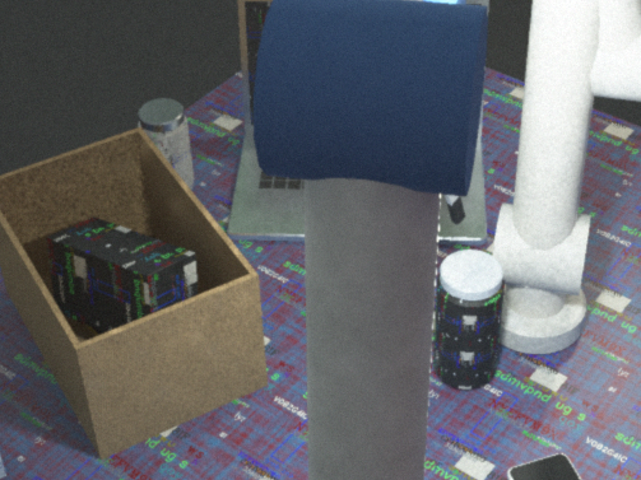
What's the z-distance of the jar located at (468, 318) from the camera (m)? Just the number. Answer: 1.31
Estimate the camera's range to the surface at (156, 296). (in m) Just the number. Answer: 1.34
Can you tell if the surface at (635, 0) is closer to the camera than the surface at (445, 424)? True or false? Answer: True.
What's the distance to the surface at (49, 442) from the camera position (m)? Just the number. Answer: 1.35
